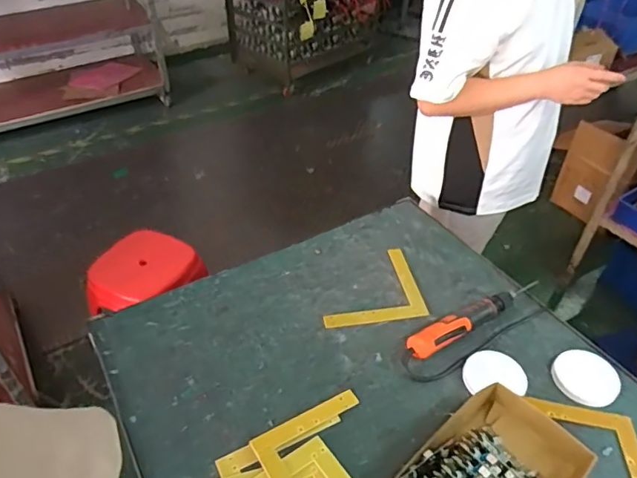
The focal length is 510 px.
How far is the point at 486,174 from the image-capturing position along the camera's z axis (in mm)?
1174

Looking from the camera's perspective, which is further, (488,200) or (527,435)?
(488,200)

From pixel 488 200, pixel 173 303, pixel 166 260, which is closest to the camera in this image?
pixel 173 303

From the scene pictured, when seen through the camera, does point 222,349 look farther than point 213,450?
Yes

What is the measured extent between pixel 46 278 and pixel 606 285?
2142mm

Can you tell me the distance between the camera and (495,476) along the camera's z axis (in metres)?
0.637

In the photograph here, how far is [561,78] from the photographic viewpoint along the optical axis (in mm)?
988

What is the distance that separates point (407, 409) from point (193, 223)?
66.11 inches

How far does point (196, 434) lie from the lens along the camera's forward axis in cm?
75.8

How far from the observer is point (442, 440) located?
28.03 inches

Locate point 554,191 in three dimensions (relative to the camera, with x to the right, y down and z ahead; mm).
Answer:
(1033, -210, 2286)

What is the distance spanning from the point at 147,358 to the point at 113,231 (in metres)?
1.302

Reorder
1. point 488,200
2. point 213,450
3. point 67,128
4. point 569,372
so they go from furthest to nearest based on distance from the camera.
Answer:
point 67,128 → point 488,200 → point 569,372 → point 213,450

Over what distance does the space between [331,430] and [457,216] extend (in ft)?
2.234

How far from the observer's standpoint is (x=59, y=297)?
80.93 inches

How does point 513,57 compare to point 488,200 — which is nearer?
point 513,57

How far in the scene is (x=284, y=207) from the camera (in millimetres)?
2427

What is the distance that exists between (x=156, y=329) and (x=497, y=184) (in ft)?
2.655

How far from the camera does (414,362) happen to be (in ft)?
2.822

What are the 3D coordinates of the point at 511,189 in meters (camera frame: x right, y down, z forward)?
(0.448, -0.115, 1.207)

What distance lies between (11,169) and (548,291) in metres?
2.486

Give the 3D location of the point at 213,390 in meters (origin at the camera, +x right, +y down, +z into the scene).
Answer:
(-0.171, 0.245, 0.818)

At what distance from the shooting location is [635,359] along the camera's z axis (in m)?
1.174
